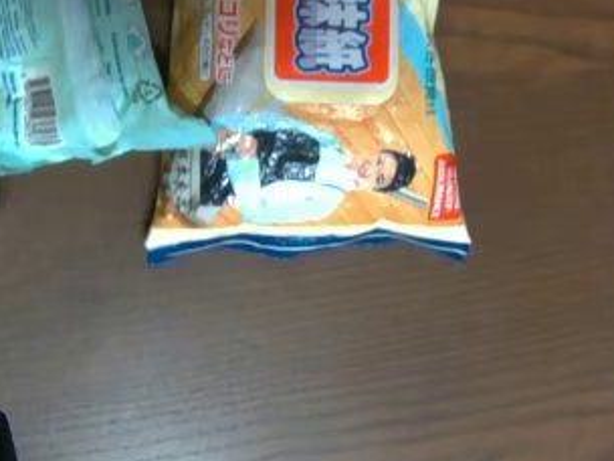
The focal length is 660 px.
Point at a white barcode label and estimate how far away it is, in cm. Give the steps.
Location: (41, 102)
Edge pixels: (42, 77), (42, 144)
Size in the image = 144 - 77 = 67 px
True size ~ 2.3 cm
Distance from the camera = focal length * true size / size in the image = 660 * 2.3 / 67 = 22.7 cm
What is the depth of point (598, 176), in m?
0.325
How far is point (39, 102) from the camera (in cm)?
22.8
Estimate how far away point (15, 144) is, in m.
0.232
